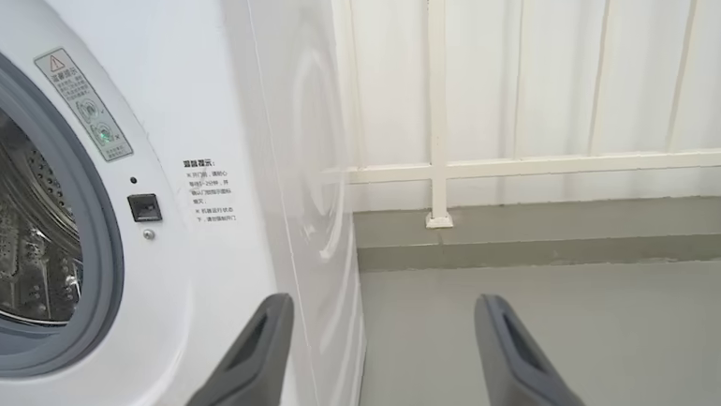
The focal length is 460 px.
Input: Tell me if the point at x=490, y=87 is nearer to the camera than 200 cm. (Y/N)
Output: Y
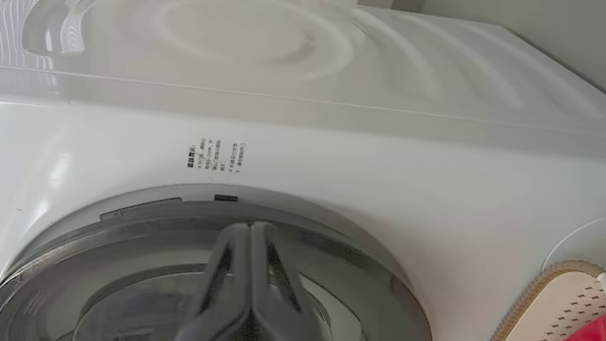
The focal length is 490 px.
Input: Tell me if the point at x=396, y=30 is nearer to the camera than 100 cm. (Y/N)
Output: Y
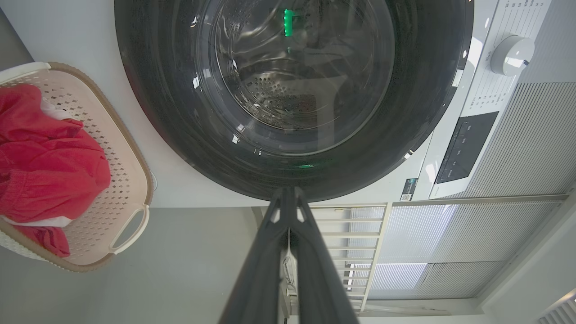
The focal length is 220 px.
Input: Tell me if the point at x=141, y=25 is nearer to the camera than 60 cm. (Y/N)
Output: Y
